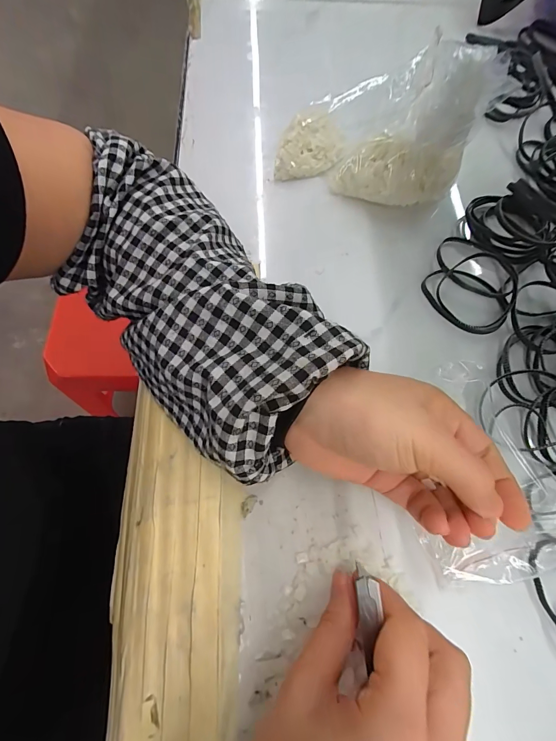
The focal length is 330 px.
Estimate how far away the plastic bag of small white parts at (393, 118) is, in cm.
26.6
